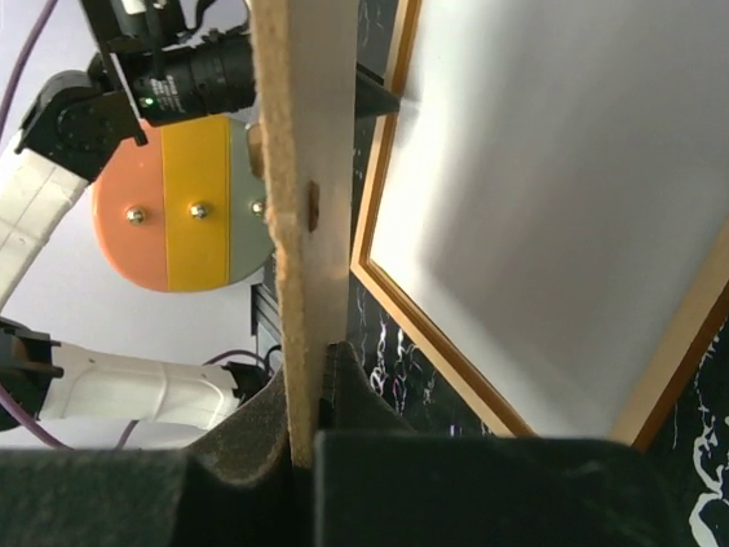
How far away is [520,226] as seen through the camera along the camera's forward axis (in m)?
0.39

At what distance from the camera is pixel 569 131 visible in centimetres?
35.0

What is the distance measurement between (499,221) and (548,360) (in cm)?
10.4

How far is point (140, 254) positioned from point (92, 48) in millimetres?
293

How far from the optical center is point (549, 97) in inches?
14.30

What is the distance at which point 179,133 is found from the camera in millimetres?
645

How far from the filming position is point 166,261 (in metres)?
0.69

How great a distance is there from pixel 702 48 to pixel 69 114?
40.5cm

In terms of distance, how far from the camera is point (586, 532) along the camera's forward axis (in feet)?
0.10

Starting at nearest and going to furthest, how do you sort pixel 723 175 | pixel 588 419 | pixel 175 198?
pixel 723 175
pixel 588 419
pixel 175 198

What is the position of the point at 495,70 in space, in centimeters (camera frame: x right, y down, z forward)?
(9.3, -14.4, 40.4)

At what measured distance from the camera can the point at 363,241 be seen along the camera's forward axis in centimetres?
57.6

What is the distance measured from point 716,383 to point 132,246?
0.60 meters

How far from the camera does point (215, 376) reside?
620 mm

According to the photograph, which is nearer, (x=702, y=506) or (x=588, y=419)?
(x=702, y=506)

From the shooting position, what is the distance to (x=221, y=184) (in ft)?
2.25

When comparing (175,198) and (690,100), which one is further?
(175,198)

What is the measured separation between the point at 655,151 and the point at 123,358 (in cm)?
50.8

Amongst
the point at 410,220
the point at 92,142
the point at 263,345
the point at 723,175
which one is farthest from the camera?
the point at 263,345

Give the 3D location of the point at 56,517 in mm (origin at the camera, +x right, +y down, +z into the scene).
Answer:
(-17, 14, 30)

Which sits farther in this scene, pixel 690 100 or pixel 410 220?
pixel 410 220

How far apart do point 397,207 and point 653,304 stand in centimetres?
26.8

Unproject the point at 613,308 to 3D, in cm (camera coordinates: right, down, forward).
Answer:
(14.5, 2.1, 33.0)
